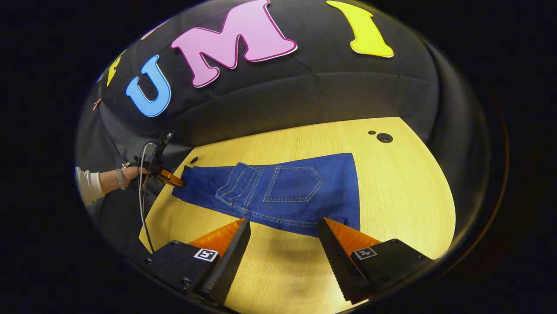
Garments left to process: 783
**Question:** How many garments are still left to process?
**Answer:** 783 garments

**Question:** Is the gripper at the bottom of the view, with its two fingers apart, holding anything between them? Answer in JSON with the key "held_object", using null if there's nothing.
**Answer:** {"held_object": null}

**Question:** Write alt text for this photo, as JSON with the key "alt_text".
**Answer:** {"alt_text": "Fisheye view of a pair of blue jeans on a light wooden table, with gripper fingers in front and colourful letters on a dark backdrop"}

**Question:** Estimate the distance that separates the jeans seen at (279,192) and the point at (269,124). [cm]
**Answer:** 32.0 centimeters

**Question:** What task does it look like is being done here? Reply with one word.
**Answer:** Folding

